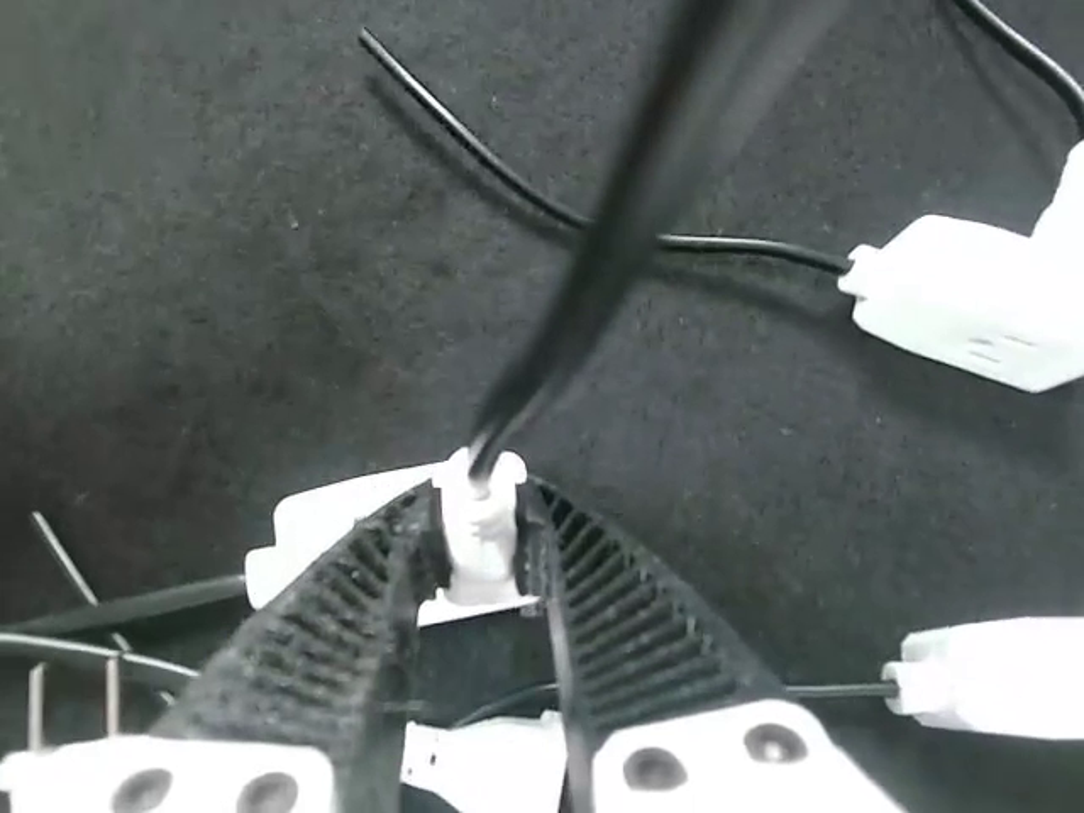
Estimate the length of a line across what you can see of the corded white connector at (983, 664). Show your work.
True size ≈ 1.9 cm
Opposite edges: (983, 624), (983, 732)
Size in pixels = 732 - 624 = 108 px
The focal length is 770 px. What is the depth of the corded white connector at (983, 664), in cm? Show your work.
Depth = focal length × true size / size in pixels = 770 × 1.9 / 108 = 13.5 cm
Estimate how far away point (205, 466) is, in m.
0.161
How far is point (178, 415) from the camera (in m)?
0.164
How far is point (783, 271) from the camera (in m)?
0.181
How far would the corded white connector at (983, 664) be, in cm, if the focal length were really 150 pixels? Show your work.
Depth = focal length × true size / size in pixels = 150 × 1.9 / 108 = 2.6 cm
